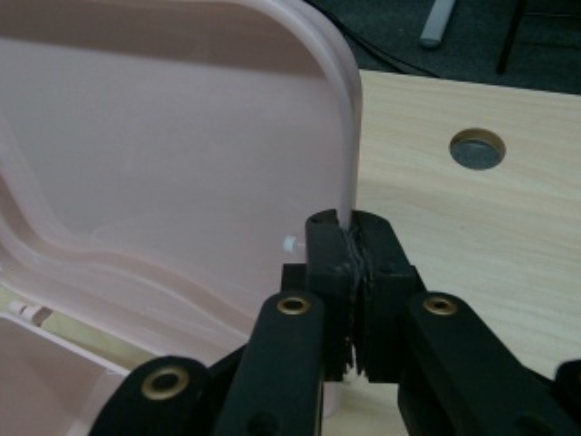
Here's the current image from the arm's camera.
the spot at pixel 436,262 depth value:
313 mm
the spot at pixel 447,77 depth value:
1237 mm
the spot at pixel 529,59 depth value:
1175 mm
